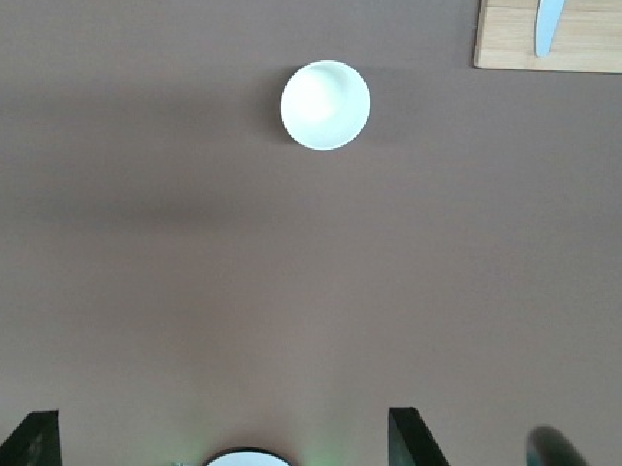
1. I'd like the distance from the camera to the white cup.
54.4 cm
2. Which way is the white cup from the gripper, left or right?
Right
